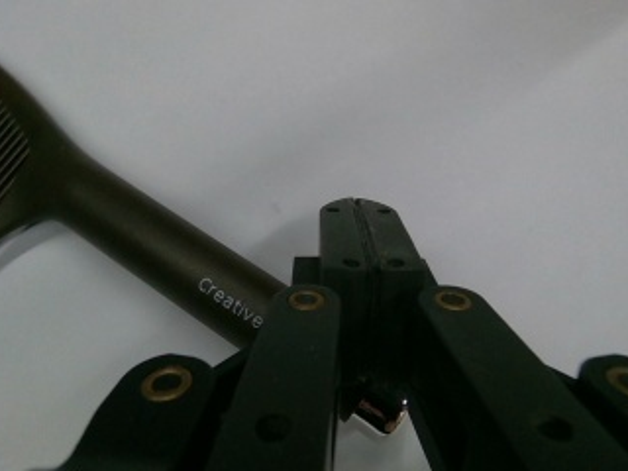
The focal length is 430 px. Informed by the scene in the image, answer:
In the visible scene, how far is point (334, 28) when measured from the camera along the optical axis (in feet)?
0.47

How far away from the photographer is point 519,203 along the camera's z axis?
0.408ft

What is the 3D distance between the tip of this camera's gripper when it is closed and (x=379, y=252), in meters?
0.03

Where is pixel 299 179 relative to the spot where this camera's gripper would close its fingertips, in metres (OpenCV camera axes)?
(-0.017, -0.019, 0.016)

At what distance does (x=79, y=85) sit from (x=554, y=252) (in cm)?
15.4

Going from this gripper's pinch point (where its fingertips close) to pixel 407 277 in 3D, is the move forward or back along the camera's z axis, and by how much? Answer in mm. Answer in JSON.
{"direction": "back", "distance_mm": 34}

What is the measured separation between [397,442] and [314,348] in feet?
0.17

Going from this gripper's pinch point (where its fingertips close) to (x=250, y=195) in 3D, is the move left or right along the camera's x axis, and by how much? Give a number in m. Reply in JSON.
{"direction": "left", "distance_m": 0.032}

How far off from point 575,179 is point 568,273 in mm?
30

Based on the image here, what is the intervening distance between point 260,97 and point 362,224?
0.214 ft

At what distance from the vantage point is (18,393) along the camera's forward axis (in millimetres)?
108

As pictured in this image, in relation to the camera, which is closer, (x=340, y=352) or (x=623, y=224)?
(x=340, y=352)

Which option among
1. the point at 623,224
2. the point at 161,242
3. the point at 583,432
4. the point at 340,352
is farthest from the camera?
the point at 623,224

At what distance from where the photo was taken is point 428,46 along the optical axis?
0.14 m

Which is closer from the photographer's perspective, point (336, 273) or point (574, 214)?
point (336, 273)

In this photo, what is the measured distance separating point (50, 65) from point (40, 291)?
0.07m

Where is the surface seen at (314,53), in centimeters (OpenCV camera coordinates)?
(0.0, -6.0, 14.1)

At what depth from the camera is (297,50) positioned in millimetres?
141

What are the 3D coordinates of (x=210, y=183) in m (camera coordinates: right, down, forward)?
(-0.030, -0.015, 0.127)

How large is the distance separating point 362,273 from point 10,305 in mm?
98

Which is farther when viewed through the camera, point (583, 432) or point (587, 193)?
point (587, 193)

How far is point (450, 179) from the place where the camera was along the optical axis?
12.7cm

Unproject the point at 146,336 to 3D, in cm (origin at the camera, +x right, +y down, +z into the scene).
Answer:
(-4.4, 2.7, 11.3)

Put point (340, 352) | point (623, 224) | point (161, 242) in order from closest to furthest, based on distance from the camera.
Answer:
point (340, 352) < point (161, 242) < point (623, 224)

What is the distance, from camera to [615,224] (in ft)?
0.40

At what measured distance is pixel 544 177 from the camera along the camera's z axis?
0.13m

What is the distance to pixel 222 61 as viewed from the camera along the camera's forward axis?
0.14 m
